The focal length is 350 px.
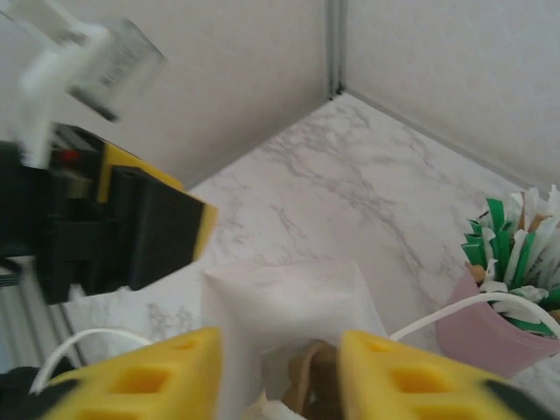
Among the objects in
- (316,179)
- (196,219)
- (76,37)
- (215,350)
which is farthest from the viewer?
(316,179)

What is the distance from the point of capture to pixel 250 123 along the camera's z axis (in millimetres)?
756

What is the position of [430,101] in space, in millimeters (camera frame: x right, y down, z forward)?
(290, -215, 660)

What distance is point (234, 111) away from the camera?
2.332 ft

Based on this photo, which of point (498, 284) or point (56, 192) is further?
point (498, 284)

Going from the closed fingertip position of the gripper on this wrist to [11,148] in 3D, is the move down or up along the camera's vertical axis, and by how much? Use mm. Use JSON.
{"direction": "up", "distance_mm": 63}

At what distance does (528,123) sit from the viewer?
53.5 centimetres

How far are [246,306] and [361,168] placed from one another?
424mm

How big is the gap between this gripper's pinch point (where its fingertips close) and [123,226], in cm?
10.8

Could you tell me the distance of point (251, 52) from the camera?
653 millimetres

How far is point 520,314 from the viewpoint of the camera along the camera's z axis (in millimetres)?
272

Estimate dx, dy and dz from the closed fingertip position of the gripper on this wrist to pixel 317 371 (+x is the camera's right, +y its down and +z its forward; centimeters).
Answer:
(4.4, 15.4, 31.7)

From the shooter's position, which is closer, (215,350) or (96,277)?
(215,350)

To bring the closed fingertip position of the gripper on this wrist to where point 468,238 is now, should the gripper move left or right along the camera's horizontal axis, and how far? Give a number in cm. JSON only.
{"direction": "right", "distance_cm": 16.3}

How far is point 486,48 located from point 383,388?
0.613m

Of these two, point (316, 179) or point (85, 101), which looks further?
point (316, 179)

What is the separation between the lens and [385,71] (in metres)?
0.712

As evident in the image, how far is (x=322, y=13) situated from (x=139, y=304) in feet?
2.146

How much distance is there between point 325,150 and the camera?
691 millimetres

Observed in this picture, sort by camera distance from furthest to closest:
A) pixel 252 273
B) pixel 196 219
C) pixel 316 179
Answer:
pixel 316 179, pixel 252 273, pixel 196 219

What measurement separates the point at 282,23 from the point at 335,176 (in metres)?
0.312

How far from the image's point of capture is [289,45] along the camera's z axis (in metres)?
0.698

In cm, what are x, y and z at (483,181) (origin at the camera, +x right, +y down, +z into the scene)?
(35.3, -5.4, 59.6)

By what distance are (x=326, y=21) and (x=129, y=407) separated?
2.620 ft

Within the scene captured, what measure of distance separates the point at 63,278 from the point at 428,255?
1.622ft

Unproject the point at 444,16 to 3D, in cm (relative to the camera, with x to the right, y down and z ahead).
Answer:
(26.1, -31.3, 54.4)

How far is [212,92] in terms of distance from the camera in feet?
2.128
